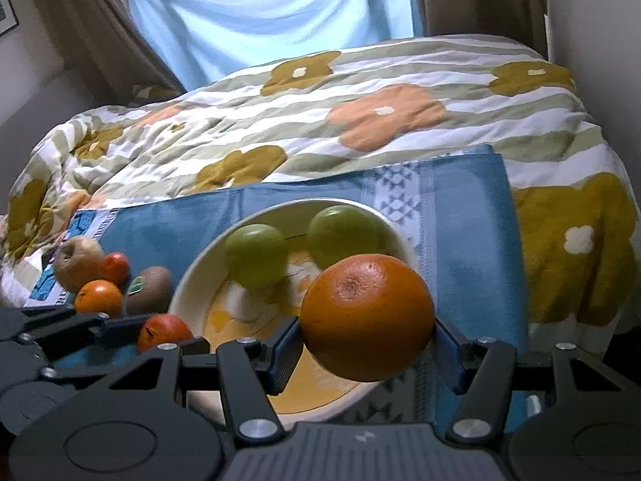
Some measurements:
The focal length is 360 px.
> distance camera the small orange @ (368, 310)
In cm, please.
Around 11.8 cm
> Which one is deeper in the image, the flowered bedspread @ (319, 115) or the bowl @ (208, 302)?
The flowered bedspread
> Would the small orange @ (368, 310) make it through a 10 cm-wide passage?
Yes
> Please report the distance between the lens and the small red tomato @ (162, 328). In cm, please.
Around 18.5 cm
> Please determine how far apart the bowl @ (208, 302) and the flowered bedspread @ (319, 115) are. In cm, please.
Around 69.7 cm
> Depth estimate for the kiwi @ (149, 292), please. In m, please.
Around 0.287 m
